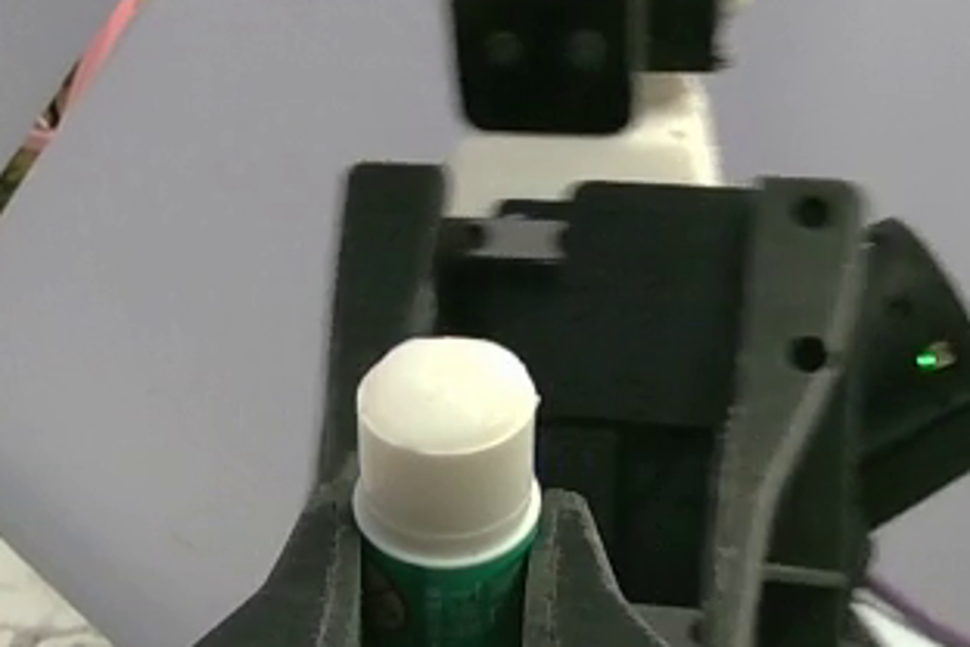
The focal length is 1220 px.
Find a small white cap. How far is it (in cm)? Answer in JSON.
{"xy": [449, 405], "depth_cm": 11.7}
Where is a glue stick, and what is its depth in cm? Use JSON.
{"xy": [449, 499], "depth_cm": 11.7}
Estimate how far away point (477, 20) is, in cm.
26.0
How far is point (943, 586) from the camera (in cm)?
74.1
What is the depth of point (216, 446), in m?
0.863
